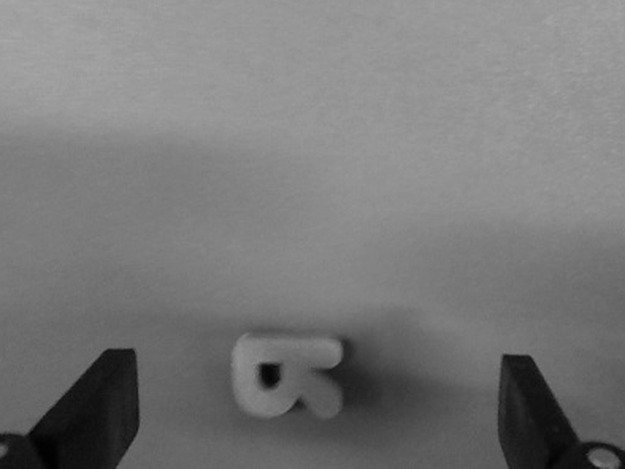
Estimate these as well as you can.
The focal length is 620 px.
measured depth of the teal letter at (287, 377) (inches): 8
